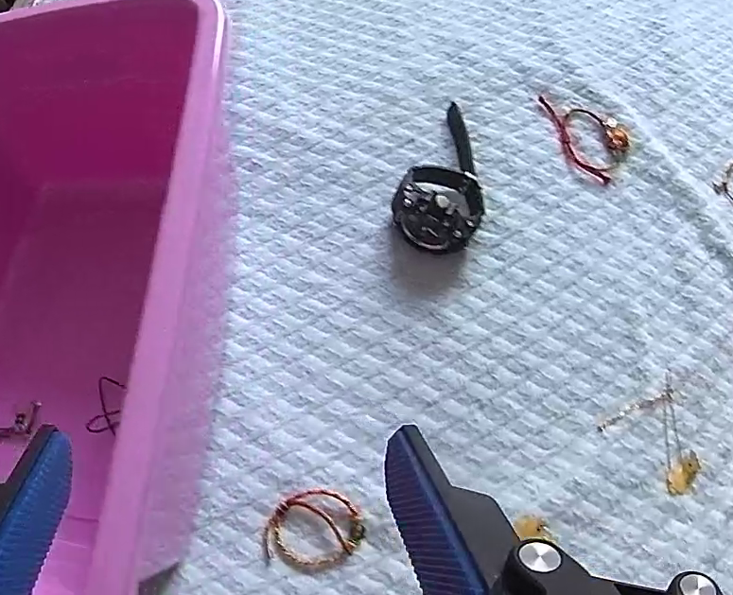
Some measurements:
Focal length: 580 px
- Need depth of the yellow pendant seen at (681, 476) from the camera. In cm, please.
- 37 cm
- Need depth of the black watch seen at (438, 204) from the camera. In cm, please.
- 40 cm
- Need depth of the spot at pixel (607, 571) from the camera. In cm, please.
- 35 cm
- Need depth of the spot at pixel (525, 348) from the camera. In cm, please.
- 41 cm
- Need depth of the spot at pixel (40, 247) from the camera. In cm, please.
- 44 cm
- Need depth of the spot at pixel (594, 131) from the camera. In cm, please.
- 48 cm
